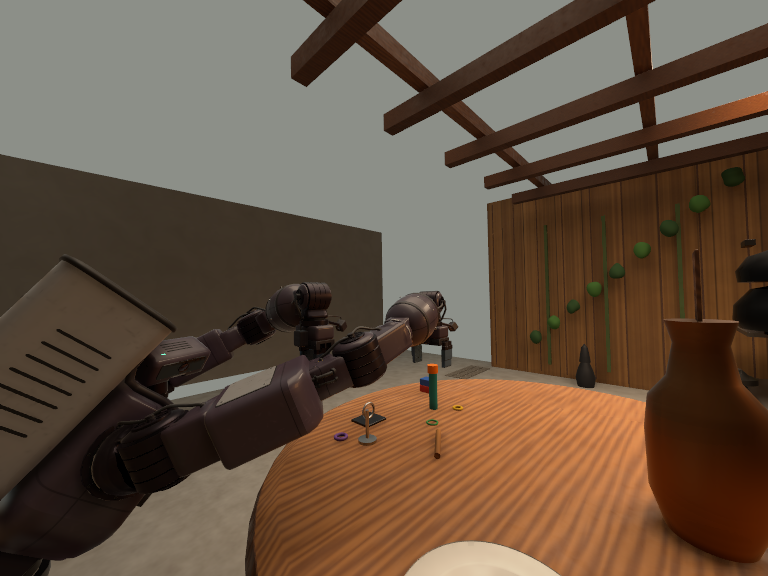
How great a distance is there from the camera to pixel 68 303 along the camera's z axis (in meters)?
0.496

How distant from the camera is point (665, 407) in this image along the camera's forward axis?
1.648 ft

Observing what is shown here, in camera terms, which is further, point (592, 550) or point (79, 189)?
point (79, 189)

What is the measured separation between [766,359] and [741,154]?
7.435 ft

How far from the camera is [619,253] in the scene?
4.198m

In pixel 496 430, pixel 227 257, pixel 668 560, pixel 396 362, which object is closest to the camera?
pixel 668 560

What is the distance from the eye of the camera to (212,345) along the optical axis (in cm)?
88.8

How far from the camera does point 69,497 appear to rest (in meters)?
0.494

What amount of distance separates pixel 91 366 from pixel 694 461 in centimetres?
100.0

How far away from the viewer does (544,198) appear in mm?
4869

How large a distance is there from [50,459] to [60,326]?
0.237m

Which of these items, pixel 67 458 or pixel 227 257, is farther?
pixel 227 257

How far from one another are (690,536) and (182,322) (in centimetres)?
547.1

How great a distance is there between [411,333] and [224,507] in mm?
2042

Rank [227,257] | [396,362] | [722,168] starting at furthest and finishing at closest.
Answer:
[396,362] → [227,257] → [722,168]

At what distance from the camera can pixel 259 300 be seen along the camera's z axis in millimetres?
5478

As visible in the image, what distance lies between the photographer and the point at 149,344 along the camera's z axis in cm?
57.6

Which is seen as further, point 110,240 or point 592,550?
point 110,240

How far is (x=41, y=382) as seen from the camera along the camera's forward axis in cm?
48.0

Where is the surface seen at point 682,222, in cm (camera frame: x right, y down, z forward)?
(376.4, -82.6, 376.8)

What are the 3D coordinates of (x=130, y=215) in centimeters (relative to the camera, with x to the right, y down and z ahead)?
(-355.9, -101.8, 419.5)

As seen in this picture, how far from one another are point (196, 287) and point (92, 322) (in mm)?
4909

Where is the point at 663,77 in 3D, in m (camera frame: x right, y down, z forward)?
(1.995, -1.502, 2.133)
